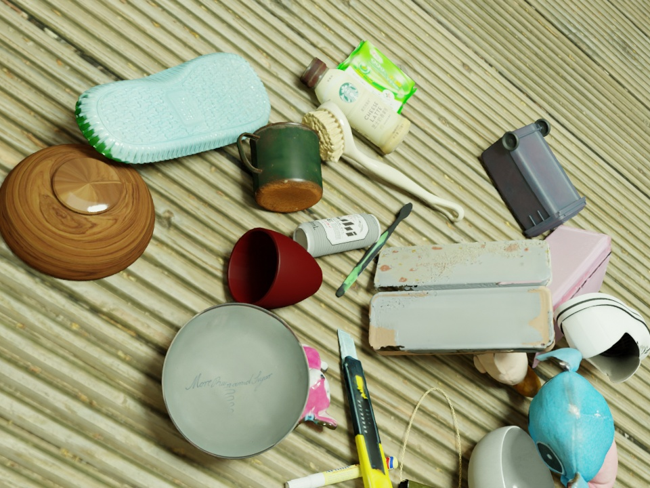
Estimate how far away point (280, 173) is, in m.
0.694
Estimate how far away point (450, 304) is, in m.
0.716
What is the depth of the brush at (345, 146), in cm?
85.3
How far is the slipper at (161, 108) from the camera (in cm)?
70.9
